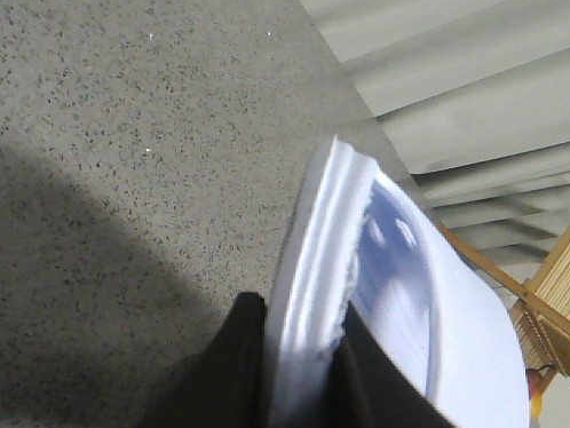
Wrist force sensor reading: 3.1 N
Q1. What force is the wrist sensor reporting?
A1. 3.1 N

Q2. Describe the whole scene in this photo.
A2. A smooth, curved white object fills much of the lower right foreground, with dark, blurry shapes around its lower end. Behind it is a grey speckled surface, partly in shadow. Pale, rippled material runs along the upper right, with a brown edge and a small colourful patch at the far right.

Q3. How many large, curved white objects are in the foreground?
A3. There is one.

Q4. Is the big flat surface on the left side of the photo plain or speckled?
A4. It is speckled.

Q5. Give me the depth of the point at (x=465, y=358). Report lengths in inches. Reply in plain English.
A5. The point at (x=465, y=358) lies at roughly 5.9 inches from the camera.

